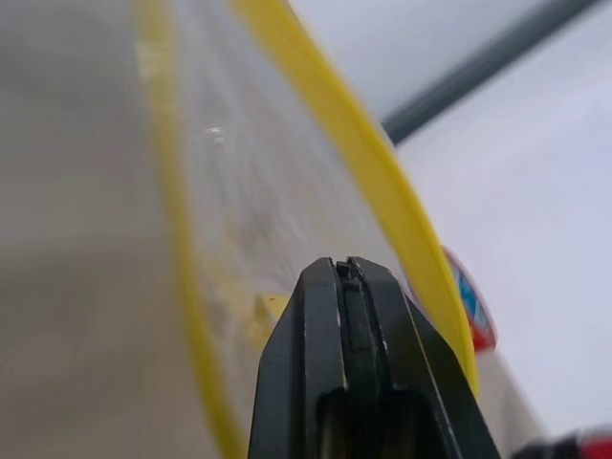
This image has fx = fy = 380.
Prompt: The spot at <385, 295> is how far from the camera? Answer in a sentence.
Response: From the lens, the spot at <385, 295> is about 7.0 cm away.

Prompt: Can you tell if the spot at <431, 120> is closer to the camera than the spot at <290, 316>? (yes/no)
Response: No.

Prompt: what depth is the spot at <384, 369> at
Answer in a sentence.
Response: From the lens, the spot at <384, 369> is about 6.0 cm away.

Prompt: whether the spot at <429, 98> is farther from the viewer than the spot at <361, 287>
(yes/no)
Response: Yes.

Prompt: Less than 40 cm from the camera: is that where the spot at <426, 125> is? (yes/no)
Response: No.

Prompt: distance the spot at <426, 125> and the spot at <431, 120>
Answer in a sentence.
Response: In the real scene, the spot at <426, 125> and the spot at <431, 120> are separated by 1.3 cm, point to point.

